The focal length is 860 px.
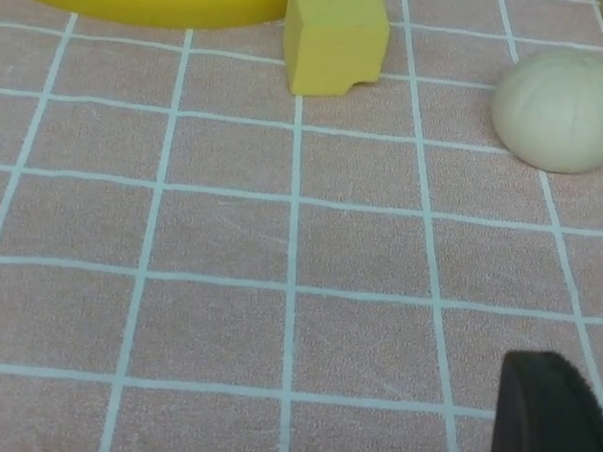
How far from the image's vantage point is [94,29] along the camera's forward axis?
0.361 m

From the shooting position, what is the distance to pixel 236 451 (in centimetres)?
24.3

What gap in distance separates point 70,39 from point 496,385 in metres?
0.217

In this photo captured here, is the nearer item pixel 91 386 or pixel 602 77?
pixel 91 386

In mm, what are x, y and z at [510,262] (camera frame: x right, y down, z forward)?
(74, 13, 307)

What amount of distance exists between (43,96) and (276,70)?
9.5cm

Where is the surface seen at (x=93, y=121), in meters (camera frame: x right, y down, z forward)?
(-0.078, -0.040, 0.324)

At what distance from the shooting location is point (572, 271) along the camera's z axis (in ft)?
1.012

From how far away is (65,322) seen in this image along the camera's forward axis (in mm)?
263

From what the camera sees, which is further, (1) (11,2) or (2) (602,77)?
(1) (11,2)

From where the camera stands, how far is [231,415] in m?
0.250

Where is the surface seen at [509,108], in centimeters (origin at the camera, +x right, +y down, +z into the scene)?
(8.1, -4.6, 33.6)

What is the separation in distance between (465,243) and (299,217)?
60mm

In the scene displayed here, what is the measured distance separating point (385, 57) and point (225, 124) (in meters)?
0.087

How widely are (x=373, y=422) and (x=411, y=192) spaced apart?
0.100 m

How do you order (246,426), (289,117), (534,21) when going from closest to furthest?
1. (246,426)
2. (289,117)
3. (534,21)

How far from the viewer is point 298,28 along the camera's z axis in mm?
336

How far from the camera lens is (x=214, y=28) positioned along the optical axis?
0.374m

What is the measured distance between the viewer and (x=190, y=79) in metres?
0.349

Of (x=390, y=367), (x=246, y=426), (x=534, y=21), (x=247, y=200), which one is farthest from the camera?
(x=534, y=21)

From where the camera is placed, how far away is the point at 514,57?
39.1cm

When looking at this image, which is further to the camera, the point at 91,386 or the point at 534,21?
the point at 534,21

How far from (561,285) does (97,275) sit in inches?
6.20
